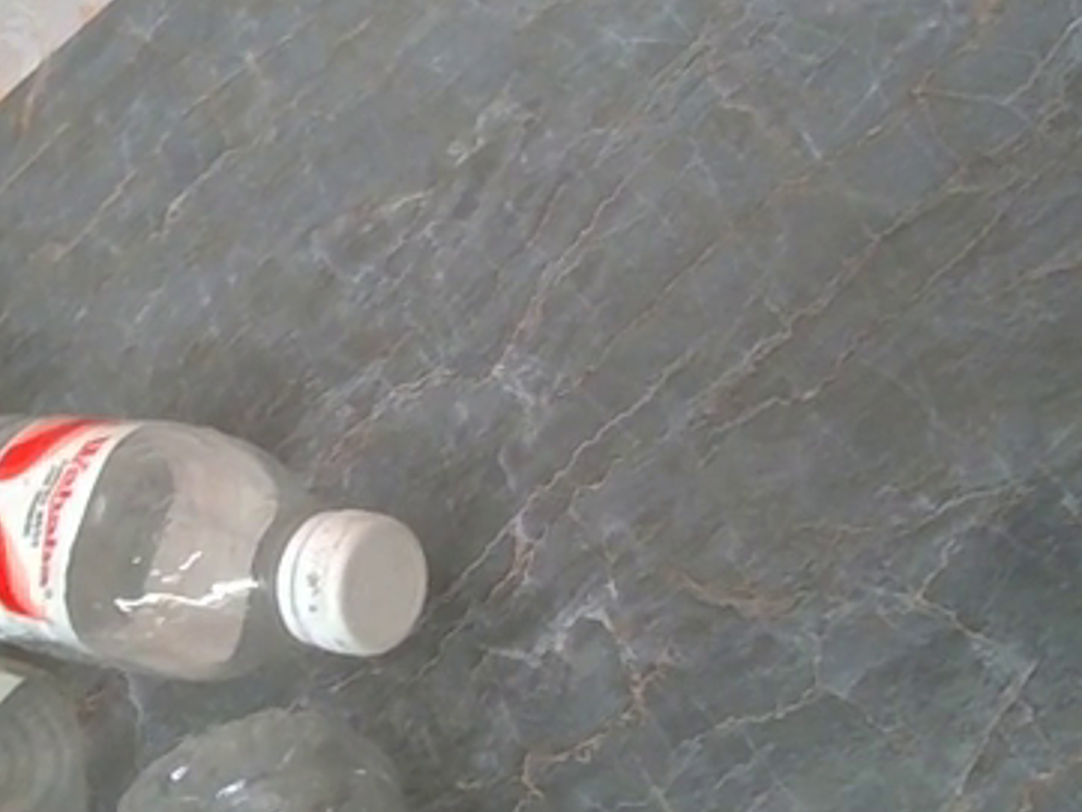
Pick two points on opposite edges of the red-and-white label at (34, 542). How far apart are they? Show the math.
True span ~ 5.7 cm
Endpoints: (12, 635), (65, 420)
Span in pixels = sqrt((65 - 12)**2 + (635 - 420)**2) = 221 px
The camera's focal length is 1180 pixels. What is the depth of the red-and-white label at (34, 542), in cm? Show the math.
Depth = focal length * true span / span in pixels = 1180 * 5.7 / 221 = 30.4 cm
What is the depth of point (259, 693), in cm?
31.1
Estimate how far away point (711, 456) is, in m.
0.258
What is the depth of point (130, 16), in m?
0.498
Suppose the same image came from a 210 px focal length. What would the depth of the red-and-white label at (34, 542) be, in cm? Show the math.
Depth = focal length * true span / span in pixels = 210 * 5.7 / 221 = 5.4 cm
